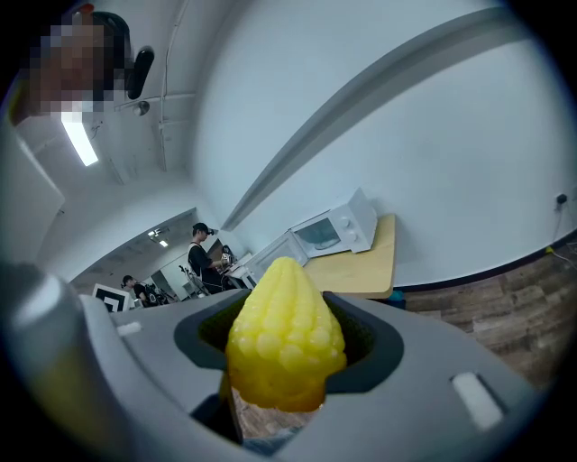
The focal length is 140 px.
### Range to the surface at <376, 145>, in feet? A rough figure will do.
2 feet.

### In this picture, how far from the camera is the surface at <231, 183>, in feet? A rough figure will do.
5 feet.

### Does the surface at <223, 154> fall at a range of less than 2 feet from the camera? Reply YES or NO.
NO.

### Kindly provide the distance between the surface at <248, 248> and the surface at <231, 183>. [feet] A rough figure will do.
4 feet.

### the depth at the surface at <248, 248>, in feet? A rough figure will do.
8 feet.

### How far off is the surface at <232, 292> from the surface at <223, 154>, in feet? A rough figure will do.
6 feet.

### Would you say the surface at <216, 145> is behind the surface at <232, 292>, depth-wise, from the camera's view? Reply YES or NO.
YES.

